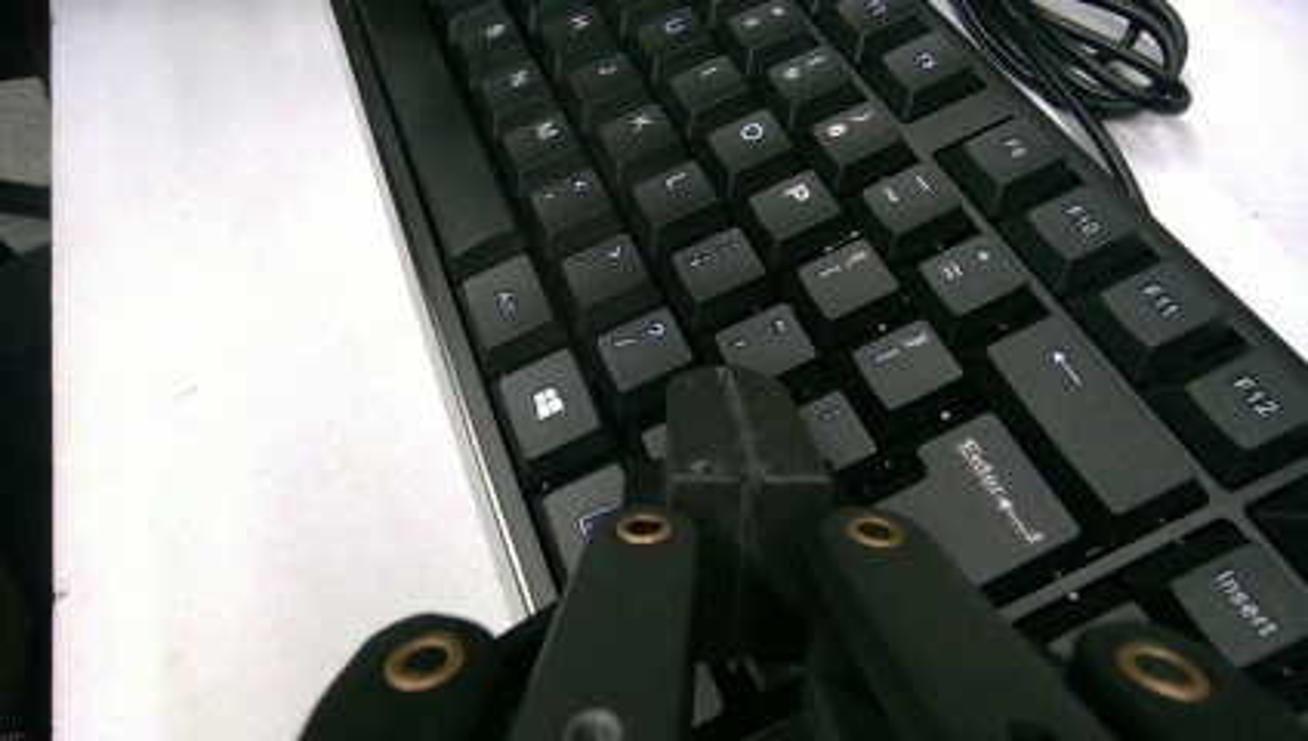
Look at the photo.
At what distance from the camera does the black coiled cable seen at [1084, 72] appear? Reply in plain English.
It's about 14.7 cm away.
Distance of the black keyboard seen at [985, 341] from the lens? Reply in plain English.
Its depth is about 11.3 cm.
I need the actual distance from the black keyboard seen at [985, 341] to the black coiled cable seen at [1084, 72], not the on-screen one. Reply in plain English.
It comes to 8.1 cm.
